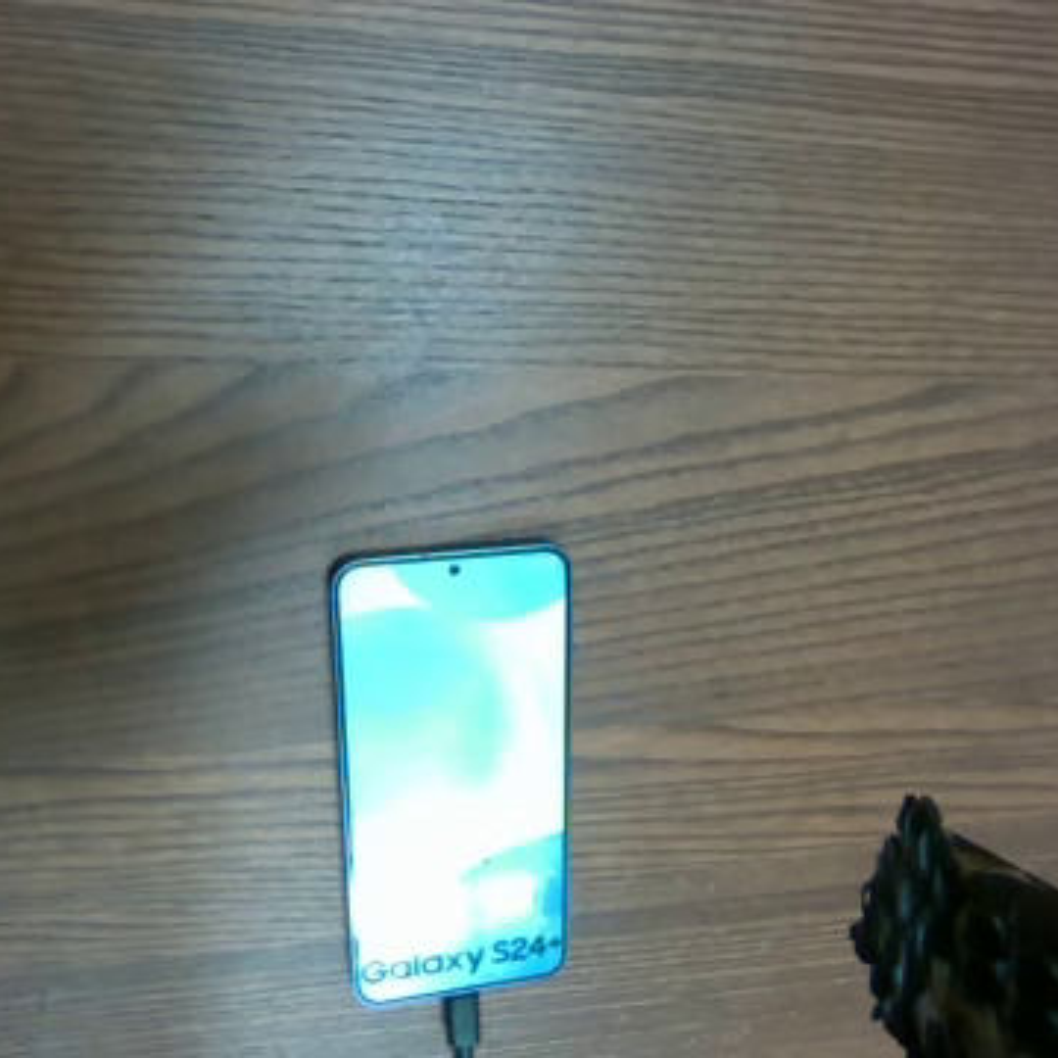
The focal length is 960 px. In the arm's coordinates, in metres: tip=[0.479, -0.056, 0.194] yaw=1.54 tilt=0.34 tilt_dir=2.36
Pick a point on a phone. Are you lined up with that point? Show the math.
Phone: at (448, 615)
Spot straight below the gripper: (277, 505)
Error right in the image ≈ 0.051 m
Error up in the image ≈ -0.034 m
Image right, in the arm's axes = (cos(yaw), sin(yaw)) = (cos(1.54), sin(1.54)) = (0.031, 1.000)
Image up, in the arm's axes = (-sin(yaw), cos(yaw)) = (-1.000, 0.031)
Move = error right × image right + error up × image up = 0.051 × (0.031, 1.000) + (-0.034) × (-1.000, 0.031) = (0.036, 0.050) m
Goal = tip + move = (0.479, -0.056) + (0.036, 0.050) = (0.515, -0.006) m
Length of the move = √(0.036² + 0.050²) = 0.062 m
Lined up (within 0.02 m)? 0.062 ≥ 0.02, so no
